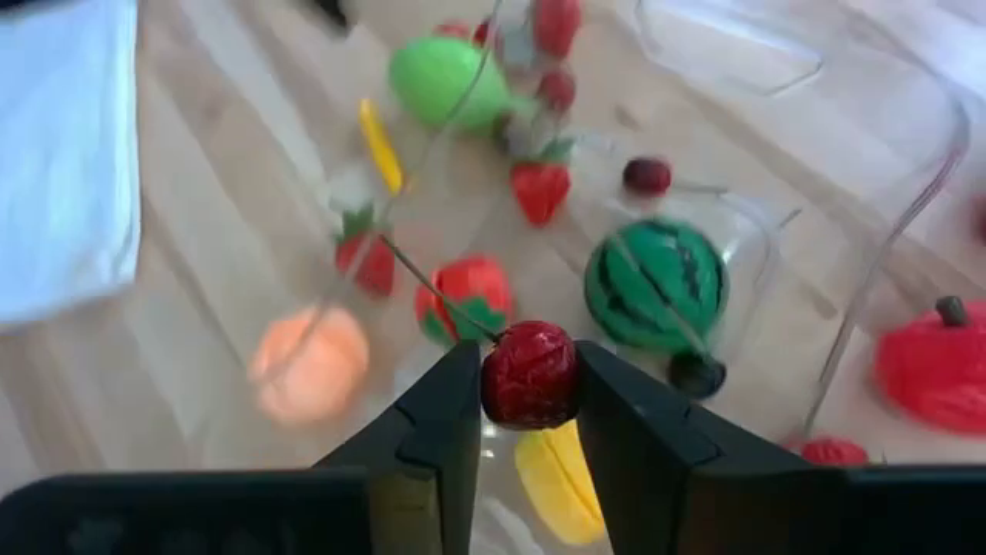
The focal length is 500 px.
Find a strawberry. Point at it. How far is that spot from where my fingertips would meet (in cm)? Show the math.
Where the fingertips would meet: at (539, 362), depth ≈ 10.9 cm
Strawberry: at (552, 23), depth ≈ 29.7 cm
Ahead = object depth - fingertip depth = 29.7 - 10.9 = 18.8 cm
Right of the fingertips ≈ 2.6 cm
Down from the fingertips ≈ -16.9 cm
Total distance = √(ahead² + right² + down²) = √(18.8² + 2.6² + (-16.9)²) = 25.4 cm
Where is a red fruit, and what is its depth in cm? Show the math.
Position in the image: (529, 392)
Opposite edges: (529, 321), (529, 427)
Apparent size = 427 - 321 = 106 px
Real size ≈ 2.1 cm
Distance = focal length · real size / apparent size = 500 · 2.1 / 106 = 9.9 cm
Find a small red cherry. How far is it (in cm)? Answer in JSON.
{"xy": [834, 452], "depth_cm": 21.2}
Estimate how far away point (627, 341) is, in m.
0.215
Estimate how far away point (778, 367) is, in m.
0.244
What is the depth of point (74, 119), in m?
0.344
